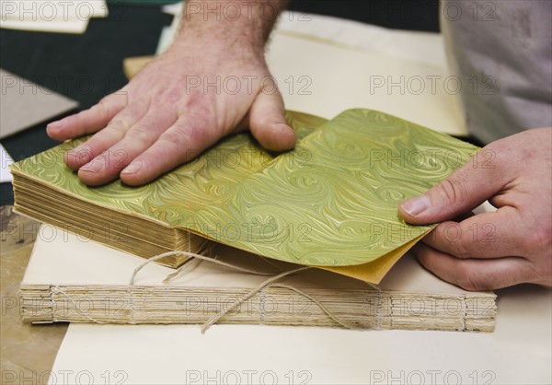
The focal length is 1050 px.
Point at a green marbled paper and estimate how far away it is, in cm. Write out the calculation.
Pixel: (289, 187)
Opposite edges: (13, 169), (465, 161)
Span in pixels = √((465 − 13)² + (169 − 161)²) = 452 px
Physical span ≈ 28.6 cm
Distance = focal length × physical span ÷ span in pixels = 1050 × 28.6 ÷ 452 = 66.4 cm
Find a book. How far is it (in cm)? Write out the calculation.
Pixel: (222, 288)
Opposite edges: (23, 281), (494, 307)
Span in pixels = √((494 − 23)² + (307 − 281)²) = 472 px
Physical span ≈ 28.4 cm
Distance = focal length × physical span ÷ span in pixels = 1050 × 28.4 ÷ 472 = 63.2 cm
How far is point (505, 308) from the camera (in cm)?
66.1
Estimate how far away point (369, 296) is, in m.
0.630
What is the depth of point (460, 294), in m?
0.635
